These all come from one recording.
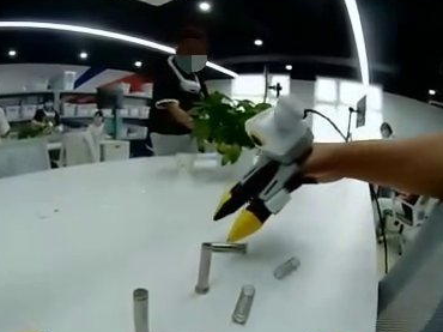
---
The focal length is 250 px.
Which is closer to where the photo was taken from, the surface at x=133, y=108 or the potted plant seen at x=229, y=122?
the potted plant seen at x=229, y=122
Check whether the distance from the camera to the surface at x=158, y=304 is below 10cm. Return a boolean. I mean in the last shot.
false
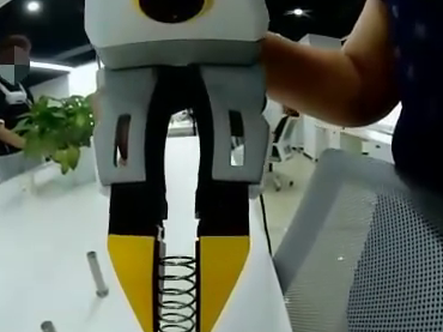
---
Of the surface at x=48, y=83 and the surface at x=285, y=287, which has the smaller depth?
the surface at x=285, y=287
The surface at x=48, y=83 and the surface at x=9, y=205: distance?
~518.9cm
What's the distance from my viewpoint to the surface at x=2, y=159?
~92.7cm
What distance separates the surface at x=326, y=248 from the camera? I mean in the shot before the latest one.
~41.5cm
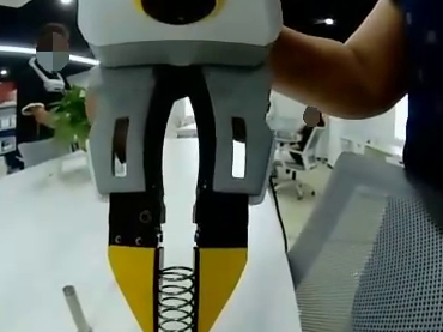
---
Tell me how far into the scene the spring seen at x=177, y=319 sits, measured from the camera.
~9.3cm
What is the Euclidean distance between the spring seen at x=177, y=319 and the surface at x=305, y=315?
~24.0cm
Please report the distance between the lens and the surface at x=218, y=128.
~10.9cm
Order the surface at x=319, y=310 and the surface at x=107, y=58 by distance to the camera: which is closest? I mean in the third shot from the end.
the surface at x=319, y=310
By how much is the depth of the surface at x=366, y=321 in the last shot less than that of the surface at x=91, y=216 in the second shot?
30.4cm
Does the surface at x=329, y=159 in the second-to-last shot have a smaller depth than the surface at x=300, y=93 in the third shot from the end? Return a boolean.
true
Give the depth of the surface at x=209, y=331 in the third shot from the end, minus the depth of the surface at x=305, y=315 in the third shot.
-6.6cm
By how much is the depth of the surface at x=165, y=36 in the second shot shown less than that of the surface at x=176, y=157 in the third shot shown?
98.0cm
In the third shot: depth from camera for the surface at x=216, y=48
~10.0cm
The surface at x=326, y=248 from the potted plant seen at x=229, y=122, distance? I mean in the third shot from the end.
~55.5cm
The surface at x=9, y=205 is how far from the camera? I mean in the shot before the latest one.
~57.6cm
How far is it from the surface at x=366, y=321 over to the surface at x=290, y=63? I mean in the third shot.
~25.9cm
